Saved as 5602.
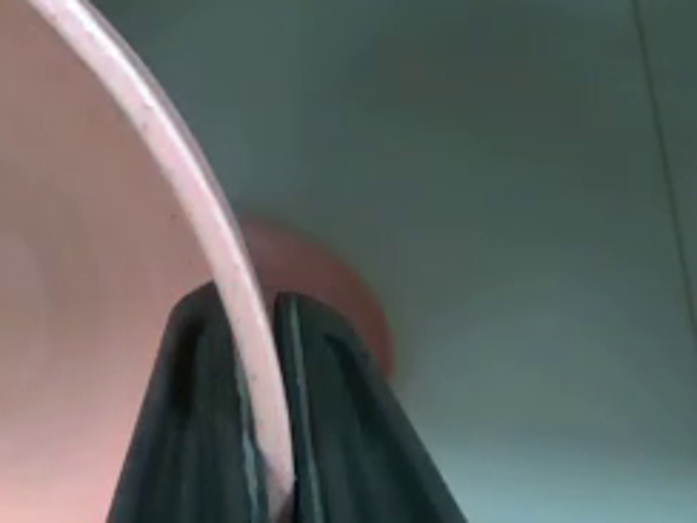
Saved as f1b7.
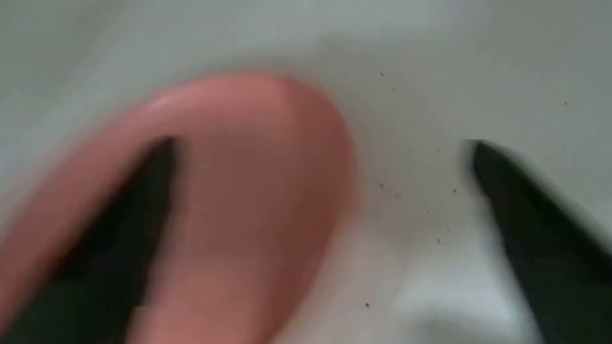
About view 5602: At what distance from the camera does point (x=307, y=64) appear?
0.602 m
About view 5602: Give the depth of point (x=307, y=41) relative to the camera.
0.620 m
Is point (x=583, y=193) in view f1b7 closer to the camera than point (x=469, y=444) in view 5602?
Yep
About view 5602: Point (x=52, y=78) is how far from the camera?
0.128 m
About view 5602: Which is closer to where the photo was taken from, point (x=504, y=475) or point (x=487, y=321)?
Point (x=504, y=475)
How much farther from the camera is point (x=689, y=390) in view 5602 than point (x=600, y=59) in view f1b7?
0.246 m
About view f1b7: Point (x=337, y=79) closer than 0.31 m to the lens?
Yep
